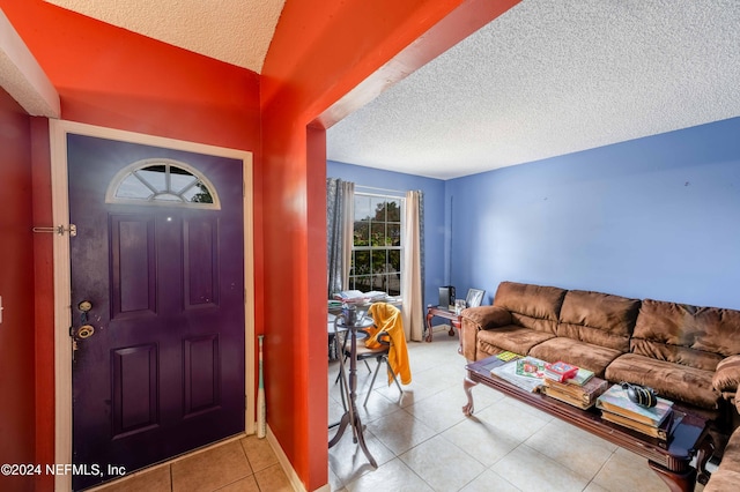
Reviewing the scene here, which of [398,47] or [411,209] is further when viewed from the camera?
[411,209]

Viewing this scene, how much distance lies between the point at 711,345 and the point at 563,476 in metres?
1.84

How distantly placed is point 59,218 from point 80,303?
497mm

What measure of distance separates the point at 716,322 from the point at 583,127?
203cm

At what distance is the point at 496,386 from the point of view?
86.0 inches

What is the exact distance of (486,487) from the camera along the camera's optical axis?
176 cm

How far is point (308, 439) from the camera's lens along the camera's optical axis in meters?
1.62

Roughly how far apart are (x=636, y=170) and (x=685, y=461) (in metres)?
2.80

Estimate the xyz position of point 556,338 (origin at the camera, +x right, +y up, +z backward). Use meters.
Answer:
(2.03, -1.01, -3.15)

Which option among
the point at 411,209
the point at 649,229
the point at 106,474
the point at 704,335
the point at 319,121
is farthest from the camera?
the point at 411,209

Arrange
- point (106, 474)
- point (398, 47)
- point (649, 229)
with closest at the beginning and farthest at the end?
point (398, 47), point (106, 474), point (649, 229)

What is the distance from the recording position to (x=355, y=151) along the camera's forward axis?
3.52 metres

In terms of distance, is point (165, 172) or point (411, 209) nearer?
point (165, 172)

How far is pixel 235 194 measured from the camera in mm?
2170

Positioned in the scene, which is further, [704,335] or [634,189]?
[634,189]

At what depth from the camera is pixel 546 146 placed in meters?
3.30

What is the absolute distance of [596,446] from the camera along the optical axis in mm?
2133

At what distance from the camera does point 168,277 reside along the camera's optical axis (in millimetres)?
1935

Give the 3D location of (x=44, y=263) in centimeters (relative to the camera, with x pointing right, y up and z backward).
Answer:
(-181, -10, -161)

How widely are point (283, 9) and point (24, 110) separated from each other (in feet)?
4.96

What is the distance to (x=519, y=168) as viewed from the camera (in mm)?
4059

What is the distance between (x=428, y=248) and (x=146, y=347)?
3.88 metres

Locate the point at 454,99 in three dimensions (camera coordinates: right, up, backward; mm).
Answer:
(658, 1133, -2242)
